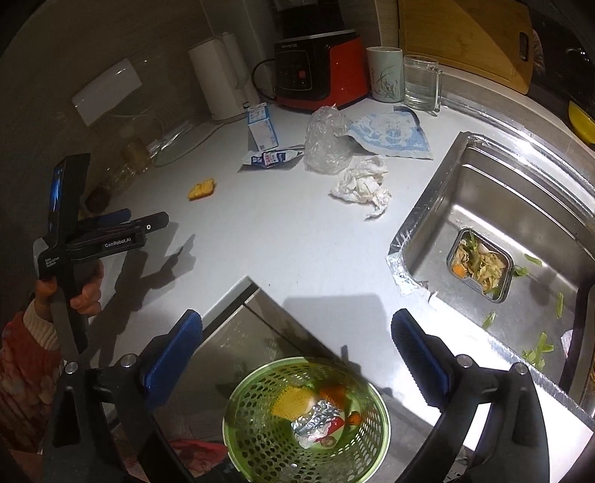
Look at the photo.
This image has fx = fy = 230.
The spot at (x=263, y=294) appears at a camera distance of 10.1 in.
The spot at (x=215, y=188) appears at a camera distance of 15.1 in.
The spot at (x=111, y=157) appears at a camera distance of 18.8 in.
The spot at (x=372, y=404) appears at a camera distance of 12.0 in.
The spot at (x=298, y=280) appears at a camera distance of 9.8 in.
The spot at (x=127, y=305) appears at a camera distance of 10.9 in.
